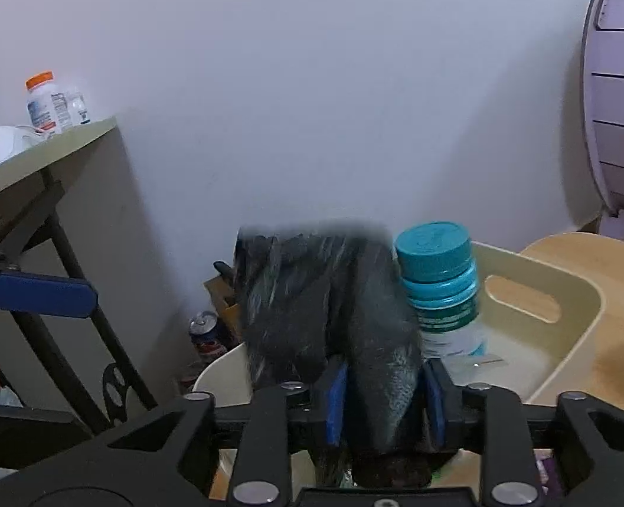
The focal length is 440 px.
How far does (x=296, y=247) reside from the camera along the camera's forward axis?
16.3 centimetres

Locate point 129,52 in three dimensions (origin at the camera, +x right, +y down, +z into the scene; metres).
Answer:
(-0.311, -0.325, 0.626)

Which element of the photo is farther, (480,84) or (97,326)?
(480,84)

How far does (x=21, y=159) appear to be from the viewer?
22.5 cm

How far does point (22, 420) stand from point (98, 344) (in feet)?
2.467

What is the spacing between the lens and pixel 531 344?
25.3 cm

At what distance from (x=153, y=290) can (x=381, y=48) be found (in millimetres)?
623

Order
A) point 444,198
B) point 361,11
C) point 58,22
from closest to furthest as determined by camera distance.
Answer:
point 58,22 → point 361,11 → point 444,198

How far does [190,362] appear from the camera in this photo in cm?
83.5

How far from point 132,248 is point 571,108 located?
1120mm

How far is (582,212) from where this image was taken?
1.157 meters

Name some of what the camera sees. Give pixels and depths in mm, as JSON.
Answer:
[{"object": "dark fuzzy cloth", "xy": [327, 307], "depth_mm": 147}]

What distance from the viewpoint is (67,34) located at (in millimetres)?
574

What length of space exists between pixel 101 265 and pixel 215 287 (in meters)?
0.215

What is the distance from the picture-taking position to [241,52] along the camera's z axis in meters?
0.695

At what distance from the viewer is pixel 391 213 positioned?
91.0cm

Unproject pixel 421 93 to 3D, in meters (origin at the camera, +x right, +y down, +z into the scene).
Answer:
(0.216, -0.330, 0.840)

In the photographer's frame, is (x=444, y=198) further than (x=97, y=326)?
Yes
